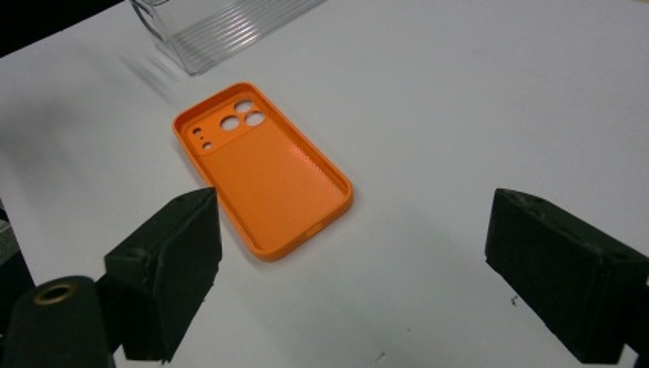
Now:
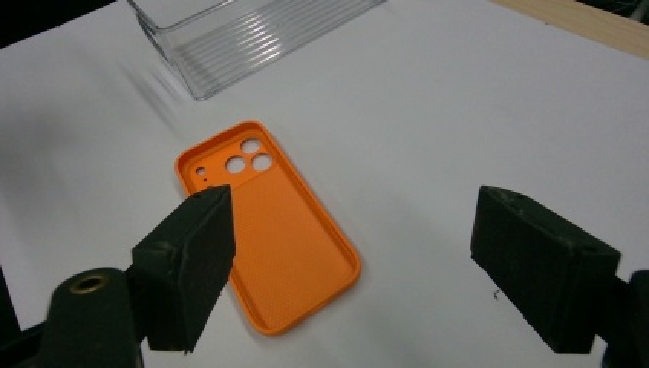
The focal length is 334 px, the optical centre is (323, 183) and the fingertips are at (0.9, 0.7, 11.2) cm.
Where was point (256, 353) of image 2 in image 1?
[255, 278]
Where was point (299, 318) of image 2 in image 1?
[294, 239]
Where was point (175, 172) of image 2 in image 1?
[173, 133]
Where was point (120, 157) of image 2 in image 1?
[121, 128]
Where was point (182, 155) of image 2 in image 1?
[179, 117]
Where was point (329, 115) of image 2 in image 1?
[317, 75]
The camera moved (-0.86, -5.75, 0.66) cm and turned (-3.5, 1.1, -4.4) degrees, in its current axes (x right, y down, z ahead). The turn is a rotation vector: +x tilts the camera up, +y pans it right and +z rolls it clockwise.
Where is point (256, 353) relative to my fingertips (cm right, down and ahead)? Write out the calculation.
In image 1: (255, 278)
Lens distortion: small
Without the rotation = (255, 278) rotated by (3.5, -1.1, 4.4) degrees = (243, 251)
Shift in y = 251 - 353 = -102 px
Pixels from centre = 251 - 183 = 68 px
Depth = (focal length * move down - pixels from centre * move ahead) / shift = (334 * (-5.75) - 68 * 0.66) / (-102) = (-1920.5 - 44.88) / (-102) = -1965.38 / (-102) = 19.3 cm
Right of the camera = (x - centre x) * depth / focal length = (256 - 323) * 19.3 / 334 = -3.9 cm
Down from the camera = (y - centre y) * depth / focal length = (353 - 183) * 19.3 / 334 = 9.8 cm
From the fingertips = (right, down, depth) - fingertips = (-3.9, 9.8, 19.3) - (0.9, 0.7, 11.2) = (-4.8, 9.1, 8.1) cm
Is that point where the fingertips would close? no
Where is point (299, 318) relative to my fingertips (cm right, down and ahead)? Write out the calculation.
In image 1: (294, 239)
Lens distortion: small
Without the rotation = (294, 239) rotated by (3.5, -1.1, 4.4) degrees = (284, 216)
Shift in y = 216 - 318 = -102 px
Pixels from centre = 216 - 183 = 33 px
Depth = (focal length * move down - pixels from centre * move ahead) / shift = (334 * (-5.75) - 33 * 0.66) / (-102) = (-1920.5 - 21.78) / (-102) = -1942.28 / (-102) = 19.0 cm
Right of the camera = (x - centre x) * depth / focal length = (299 - 323) * 19.0 / 334 = -1.4 cm
Down from the camera = (y - centre y) * depth / focal length = (318 - 183) * 19.0 / 334 = 7.7 cm
From the fingertips = (right, down, depth) - fingertips = (-1.4, 7.7, 19.0) - (0.9, 0.7, 11.2) = (-2.3, 7.0, 7.8) cm
Is that point where the fingertips would close? no
